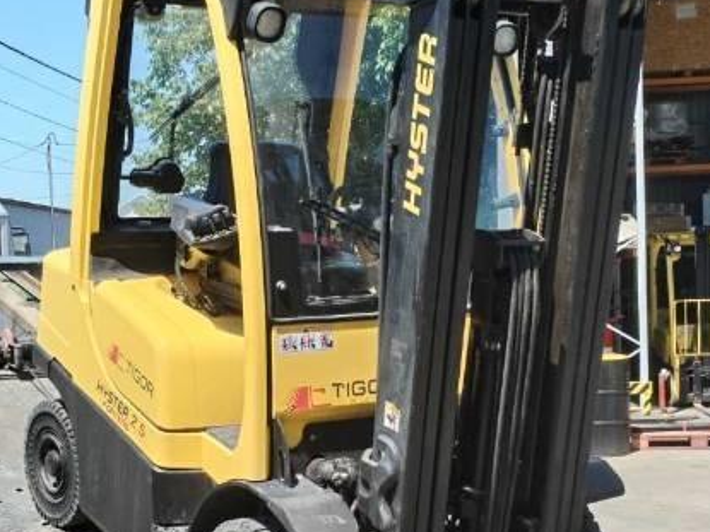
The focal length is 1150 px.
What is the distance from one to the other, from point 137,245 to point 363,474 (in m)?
1.68

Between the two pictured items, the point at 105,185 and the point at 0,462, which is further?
the point at 0,462

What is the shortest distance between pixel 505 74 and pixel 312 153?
0.65 metres

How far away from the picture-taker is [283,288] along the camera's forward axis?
11.8ft

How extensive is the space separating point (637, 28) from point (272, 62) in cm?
110

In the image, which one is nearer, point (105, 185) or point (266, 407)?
point (266, 407)

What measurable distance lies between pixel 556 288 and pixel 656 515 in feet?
20.4

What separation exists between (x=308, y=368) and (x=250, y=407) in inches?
8.7

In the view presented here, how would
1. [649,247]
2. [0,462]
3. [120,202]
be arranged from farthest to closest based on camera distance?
[649,247], [0,462], [120,202]

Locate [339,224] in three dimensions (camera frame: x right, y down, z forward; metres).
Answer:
(-0.05, -0.13, 3.77)

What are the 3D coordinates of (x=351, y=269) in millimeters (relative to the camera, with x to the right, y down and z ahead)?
(-14, 14, 3780)

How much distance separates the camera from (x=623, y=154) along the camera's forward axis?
336 cm

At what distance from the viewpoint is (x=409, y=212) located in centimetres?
321

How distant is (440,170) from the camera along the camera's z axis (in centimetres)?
315

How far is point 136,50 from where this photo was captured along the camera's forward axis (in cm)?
429

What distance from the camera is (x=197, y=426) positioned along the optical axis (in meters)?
3.86

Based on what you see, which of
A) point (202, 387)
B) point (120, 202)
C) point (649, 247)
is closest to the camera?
point (202, 387)

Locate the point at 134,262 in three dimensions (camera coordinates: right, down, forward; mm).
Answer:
(-882, -12, 4573)

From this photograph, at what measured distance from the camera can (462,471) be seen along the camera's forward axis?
3.52m

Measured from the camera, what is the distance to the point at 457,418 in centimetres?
350

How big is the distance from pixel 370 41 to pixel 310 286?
0.83m

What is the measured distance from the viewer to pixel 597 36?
3.32 metres

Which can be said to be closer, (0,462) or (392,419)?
(392,419)
